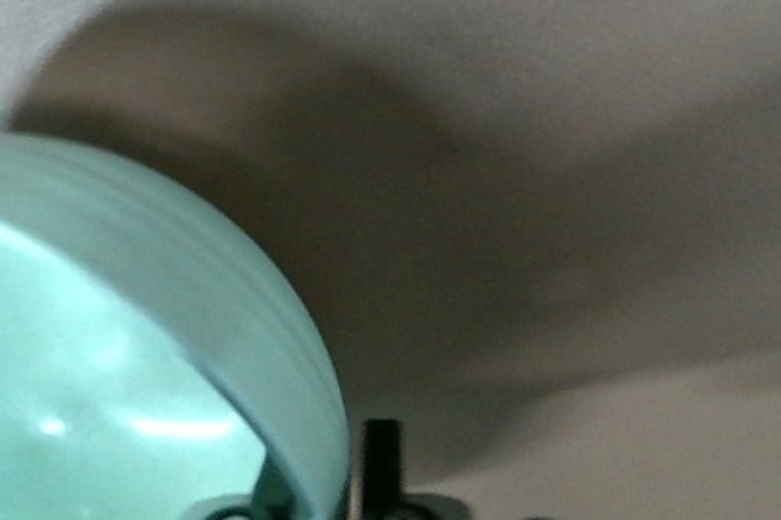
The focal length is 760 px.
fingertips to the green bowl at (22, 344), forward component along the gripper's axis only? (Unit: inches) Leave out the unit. 0.7
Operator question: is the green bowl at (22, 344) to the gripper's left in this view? yes
